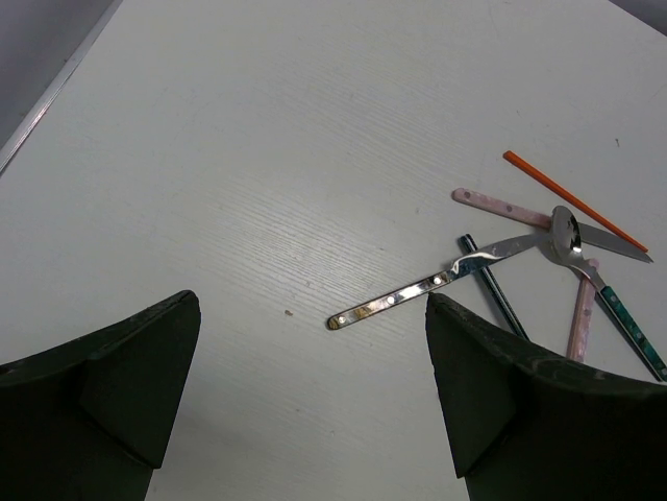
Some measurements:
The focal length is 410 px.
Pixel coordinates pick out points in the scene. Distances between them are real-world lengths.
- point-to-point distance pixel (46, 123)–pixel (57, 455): 0.349m.
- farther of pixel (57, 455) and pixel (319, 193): Pixel (319, 193).
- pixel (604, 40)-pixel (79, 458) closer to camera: Pixel (79, 458).
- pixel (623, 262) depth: 0.423m.
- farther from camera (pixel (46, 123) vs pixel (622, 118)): Pixel (622, 118).
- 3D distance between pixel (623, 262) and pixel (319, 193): 0.328m.
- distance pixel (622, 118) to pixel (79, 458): 0.570m.
